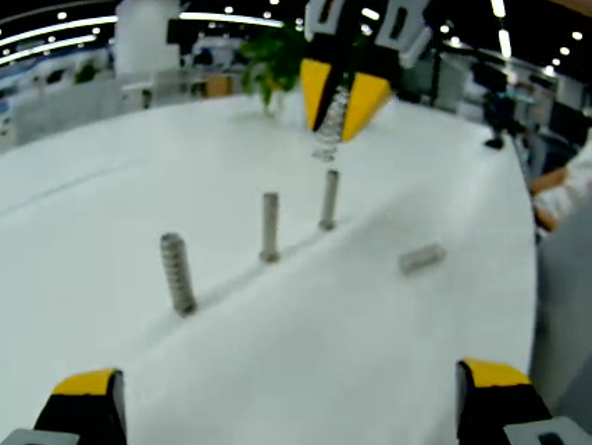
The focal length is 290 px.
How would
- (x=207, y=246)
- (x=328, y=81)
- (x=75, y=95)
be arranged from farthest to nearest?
(x=75, y=95) → (x=207, y=246) → (x=328, y=81)

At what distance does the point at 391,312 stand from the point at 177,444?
16.2cm

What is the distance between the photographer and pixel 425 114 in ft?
4.183

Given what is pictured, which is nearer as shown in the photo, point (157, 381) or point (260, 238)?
point (157, 381)

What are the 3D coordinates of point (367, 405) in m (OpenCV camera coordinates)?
(0.040, 0.098, 0.135)

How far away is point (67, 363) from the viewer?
0.128 meters

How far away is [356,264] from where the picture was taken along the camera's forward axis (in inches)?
9.57

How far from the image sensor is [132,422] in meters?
0.110

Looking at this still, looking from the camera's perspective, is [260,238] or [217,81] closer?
[260,238]

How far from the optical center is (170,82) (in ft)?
8.821

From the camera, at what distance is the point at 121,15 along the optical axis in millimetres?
3156

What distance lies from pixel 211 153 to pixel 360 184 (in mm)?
252

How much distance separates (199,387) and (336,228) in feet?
0.651

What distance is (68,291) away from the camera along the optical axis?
0.595 ft

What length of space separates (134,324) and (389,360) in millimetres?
167

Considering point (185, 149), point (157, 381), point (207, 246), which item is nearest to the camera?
point (157, 381)

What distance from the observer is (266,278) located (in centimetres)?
22.1

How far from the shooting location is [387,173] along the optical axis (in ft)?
1.473

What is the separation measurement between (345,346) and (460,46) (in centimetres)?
611.5

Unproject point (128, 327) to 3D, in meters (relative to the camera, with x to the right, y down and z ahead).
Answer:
(-0.111, 0.069, 0.164)

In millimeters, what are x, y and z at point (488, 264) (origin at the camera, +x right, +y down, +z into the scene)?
(196, 41, 252)

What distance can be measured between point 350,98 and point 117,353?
0.712ft

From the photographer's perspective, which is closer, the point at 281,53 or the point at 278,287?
the point at 278,287
